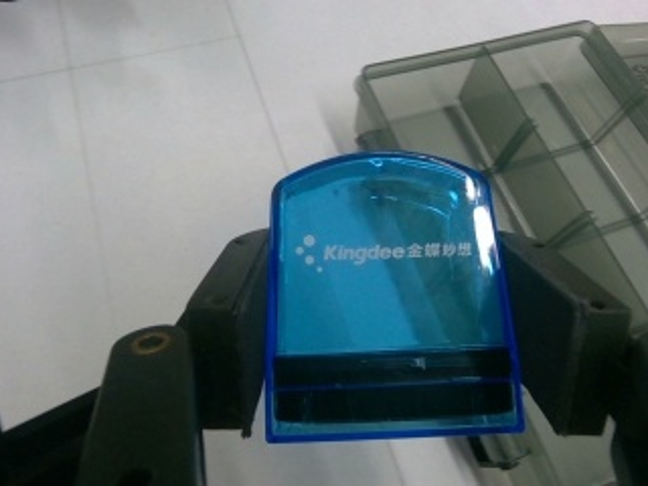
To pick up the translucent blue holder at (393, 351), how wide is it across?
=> 4.2 centimeters.
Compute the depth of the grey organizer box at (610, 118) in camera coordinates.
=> 22.9 centimeters.
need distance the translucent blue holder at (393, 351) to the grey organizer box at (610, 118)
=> 21.9 centimeters.
